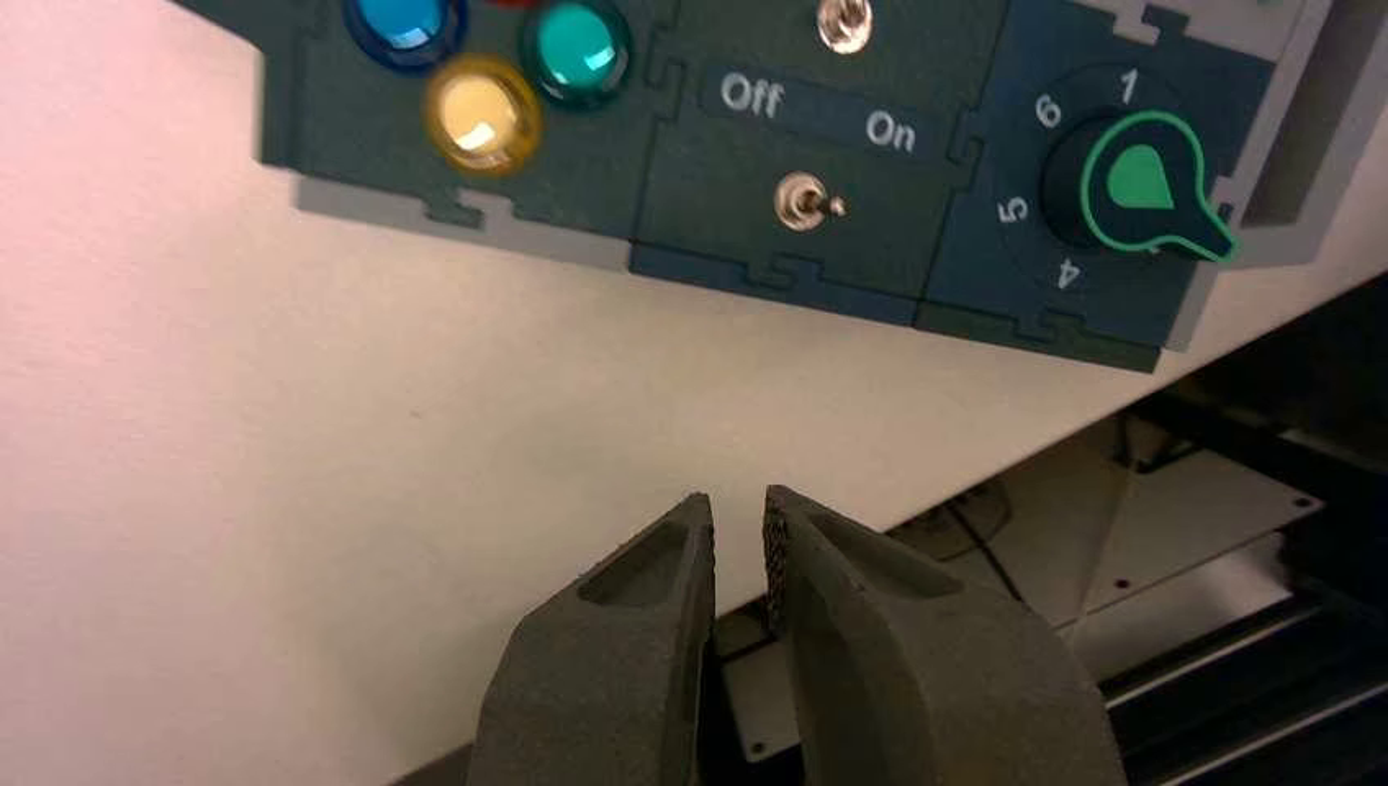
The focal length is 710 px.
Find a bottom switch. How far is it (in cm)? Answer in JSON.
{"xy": [802, 200], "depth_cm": 23.6}
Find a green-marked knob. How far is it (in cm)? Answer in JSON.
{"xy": [1141, 184], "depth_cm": 22.5}
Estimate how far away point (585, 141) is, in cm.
22.3
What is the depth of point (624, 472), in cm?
34.9
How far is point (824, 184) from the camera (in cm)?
23.6
